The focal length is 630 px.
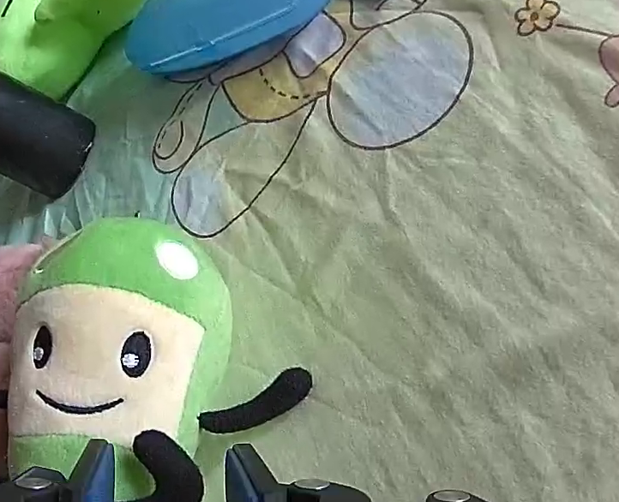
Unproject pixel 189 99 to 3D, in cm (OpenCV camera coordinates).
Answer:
(-6.0, -7.9, 32.2)

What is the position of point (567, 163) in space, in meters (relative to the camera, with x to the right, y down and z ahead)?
(0.077, -0.026, 0.177)

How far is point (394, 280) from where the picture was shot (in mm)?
201

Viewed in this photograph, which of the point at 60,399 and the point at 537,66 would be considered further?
the point at 537,66

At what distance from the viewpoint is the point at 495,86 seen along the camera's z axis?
8.02 inches

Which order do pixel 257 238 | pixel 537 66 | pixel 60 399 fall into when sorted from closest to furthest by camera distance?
pixel 60 399 < pixel 537 66 < pixel 257 238

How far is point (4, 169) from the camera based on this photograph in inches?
13.99

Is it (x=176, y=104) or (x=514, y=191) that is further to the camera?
(x=176, y=104)

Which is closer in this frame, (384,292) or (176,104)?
(384,292)

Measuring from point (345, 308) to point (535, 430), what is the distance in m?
0.08

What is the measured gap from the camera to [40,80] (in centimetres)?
37.7

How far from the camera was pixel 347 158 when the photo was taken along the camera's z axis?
23.5cm

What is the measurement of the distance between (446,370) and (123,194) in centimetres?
20.8

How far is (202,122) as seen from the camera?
0.995ft

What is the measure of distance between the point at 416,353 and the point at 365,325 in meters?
0.02

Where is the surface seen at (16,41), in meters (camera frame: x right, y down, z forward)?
(-0.180, -0.138, 0.364)

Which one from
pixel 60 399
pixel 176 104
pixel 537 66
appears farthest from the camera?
pixel 176 104

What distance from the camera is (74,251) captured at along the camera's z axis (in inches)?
7.29

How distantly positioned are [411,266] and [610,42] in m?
0.10

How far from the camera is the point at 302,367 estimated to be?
0.21 m

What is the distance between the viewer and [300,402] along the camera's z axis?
203 millimetres

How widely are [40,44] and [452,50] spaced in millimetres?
270

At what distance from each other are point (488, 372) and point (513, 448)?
0.074 ft
